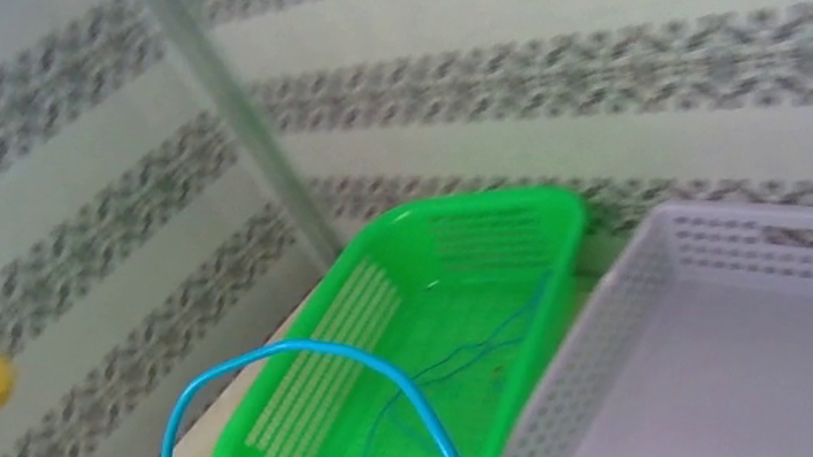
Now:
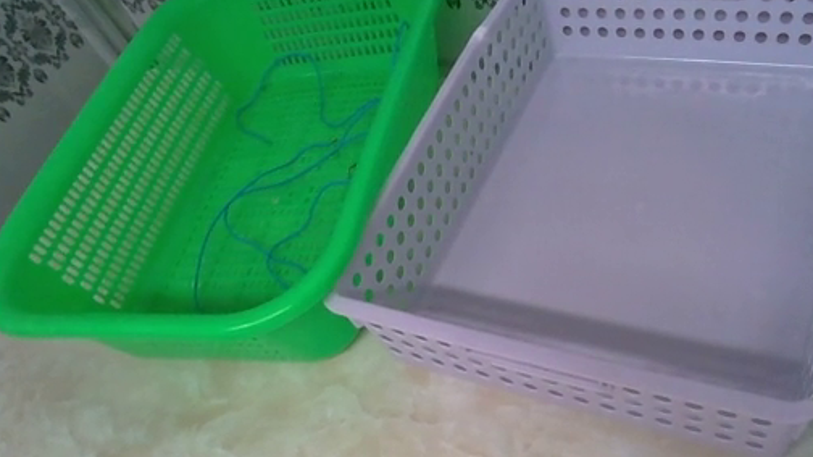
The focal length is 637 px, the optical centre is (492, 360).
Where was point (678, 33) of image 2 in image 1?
[787, 271]
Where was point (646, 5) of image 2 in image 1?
[757, 249]
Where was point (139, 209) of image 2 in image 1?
[326, 395]
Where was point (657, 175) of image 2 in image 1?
[763, 404]
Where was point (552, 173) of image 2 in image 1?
[667, 392]
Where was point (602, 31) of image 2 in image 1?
[718, 264]
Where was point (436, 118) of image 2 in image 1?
[567, 354]
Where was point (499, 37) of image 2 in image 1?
[625, 278]
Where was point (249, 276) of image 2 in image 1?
out of view
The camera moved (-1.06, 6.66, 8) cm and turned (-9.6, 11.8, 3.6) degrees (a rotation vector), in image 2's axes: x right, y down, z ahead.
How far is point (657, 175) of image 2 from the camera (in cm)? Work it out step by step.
In image 1: (763, 404)
Lens distortion: small
Corrected for the turn = (763, 404) rotated by (9.6, -11.8, -3.6) degrees = (618, 285)
Shift in y = 285 - 175 = 110 px
Pixels from centre = 285 - 360 = -75 px
Depth = (focal length · move down - pixels from centre · move ahead) / shift = (637 · 6.66 - (-75) · 8) / 110 = (4242.42 - (-600)) / 110 = 4842.42 / 110 = 44.0 cm
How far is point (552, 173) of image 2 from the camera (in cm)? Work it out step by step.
In image 1: (667, 392)
Lens distortion: small
Corrected for the turn = (667, 392) rotated by (9.6, -11.8, -3.6) degrees = (530, 279)
Shift in y = 279 - 173 = 106 px
Pixels from centre = 279 - 360 = -81 px
Depth = (focal length · move down - pixels from centre · move ahead) / shift = (637 · 6.66 - (-81) · 8) / 106 = (4242.42 - (-648)) / 106 = 4890.42 / 106 = 46.1 cm
